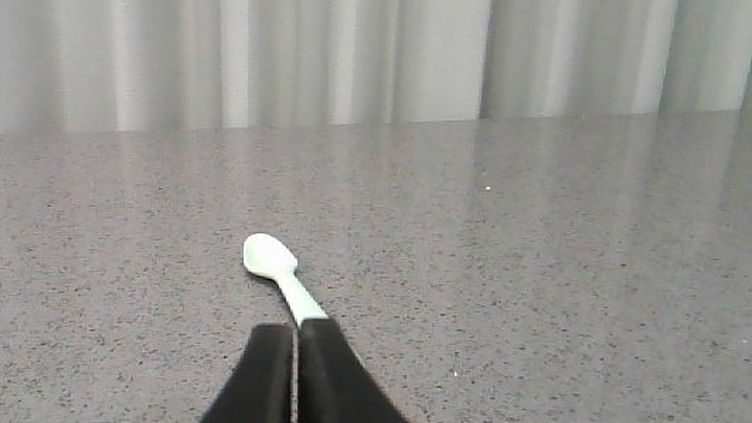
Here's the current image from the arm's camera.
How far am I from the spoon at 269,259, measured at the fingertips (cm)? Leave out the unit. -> 30.8
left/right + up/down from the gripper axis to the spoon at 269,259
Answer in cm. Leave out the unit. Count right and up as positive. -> -0.9, -12.5
